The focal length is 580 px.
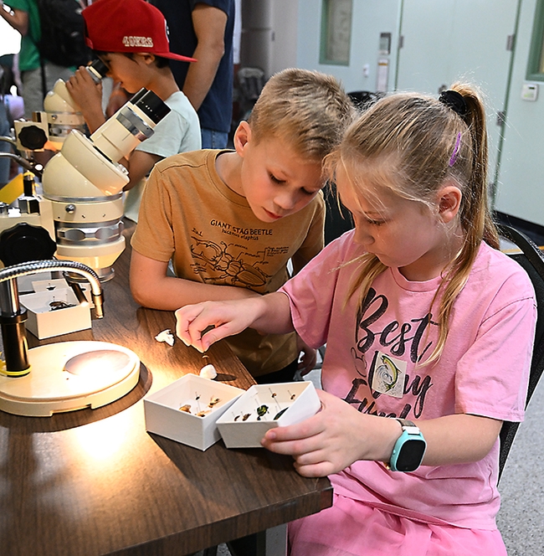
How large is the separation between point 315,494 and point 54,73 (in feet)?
8.29

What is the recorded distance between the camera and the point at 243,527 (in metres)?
0.63

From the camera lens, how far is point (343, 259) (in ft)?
3.75

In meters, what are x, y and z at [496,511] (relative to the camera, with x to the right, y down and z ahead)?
(0.38, 0.39, 0.99)

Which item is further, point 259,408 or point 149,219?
point 149,219

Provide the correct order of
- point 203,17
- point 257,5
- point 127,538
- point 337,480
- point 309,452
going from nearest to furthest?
point 127,538, point 309,452, point 337,480, point 203,17, point 257,5

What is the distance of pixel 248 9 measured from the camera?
17.3 ft

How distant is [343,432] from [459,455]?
213mm

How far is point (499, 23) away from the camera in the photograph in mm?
4555

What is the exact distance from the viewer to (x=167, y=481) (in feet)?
2.21

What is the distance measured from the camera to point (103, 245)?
1171 mm

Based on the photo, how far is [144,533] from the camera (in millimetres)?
597

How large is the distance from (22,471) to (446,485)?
0.65m

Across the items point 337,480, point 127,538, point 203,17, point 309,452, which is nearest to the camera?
point 127,538

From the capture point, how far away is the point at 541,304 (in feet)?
3.17

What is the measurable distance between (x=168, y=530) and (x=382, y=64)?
6.02 m

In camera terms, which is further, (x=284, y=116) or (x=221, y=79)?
(x=221, y=79)

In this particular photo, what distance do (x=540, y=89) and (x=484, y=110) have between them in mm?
3879

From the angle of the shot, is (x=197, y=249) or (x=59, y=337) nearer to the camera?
(x=59, y=337)

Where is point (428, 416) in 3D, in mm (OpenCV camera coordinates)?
(261, 232, 977)

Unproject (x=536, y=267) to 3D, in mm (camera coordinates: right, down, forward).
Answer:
(455, -18, 1002)

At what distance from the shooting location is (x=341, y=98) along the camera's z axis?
3.80ft

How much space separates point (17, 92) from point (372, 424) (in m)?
3.64
